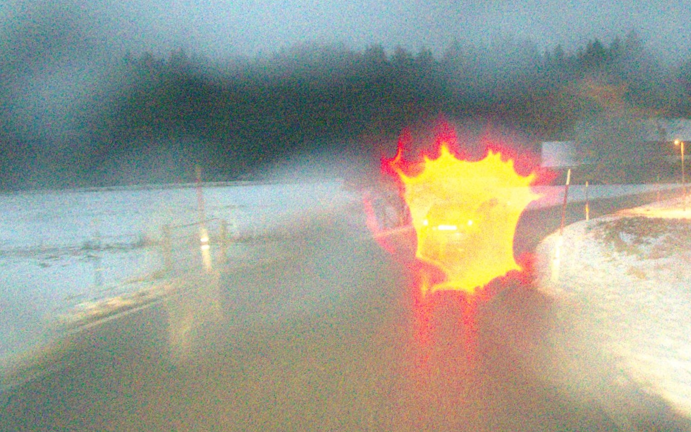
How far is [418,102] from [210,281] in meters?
50.6

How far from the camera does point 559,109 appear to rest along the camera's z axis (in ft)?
57.3

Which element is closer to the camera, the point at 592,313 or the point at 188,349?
the point at 188,349

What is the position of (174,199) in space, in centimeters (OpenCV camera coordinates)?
(-369, -35, 1897)

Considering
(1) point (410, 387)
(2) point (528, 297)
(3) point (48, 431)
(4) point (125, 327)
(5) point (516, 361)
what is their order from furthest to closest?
(2) point (528, 297)
(4) point (125, 327)
(5) point (516, 361)
(1) point (410, 387)
(3) point (48, 431)

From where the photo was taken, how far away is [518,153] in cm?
1773

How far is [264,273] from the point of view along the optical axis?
62.7 ft

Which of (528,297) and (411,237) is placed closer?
(528,297)

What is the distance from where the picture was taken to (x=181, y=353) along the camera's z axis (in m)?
9.07

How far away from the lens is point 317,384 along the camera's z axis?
7.58m

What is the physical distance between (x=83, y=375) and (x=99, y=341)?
2.19m

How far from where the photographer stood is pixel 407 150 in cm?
6747

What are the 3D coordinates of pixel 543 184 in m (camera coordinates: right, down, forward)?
(4.06, -0.62, 17.62)

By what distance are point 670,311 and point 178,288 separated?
8.38 metres

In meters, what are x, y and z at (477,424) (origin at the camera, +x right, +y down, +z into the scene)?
(0.95, 1.42, 6.19)

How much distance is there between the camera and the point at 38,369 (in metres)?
8.20

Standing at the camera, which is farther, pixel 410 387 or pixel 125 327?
pixel 125 327

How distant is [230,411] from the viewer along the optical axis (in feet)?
22.1

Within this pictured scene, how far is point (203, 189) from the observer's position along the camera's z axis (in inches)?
749

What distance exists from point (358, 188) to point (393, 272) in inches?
1919

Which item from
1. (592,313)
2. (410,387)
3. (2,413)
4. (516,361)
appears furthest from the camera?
(592,313)

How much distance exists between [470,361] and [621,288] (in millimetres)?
8398

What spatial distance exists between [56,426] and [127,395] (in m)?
1.04
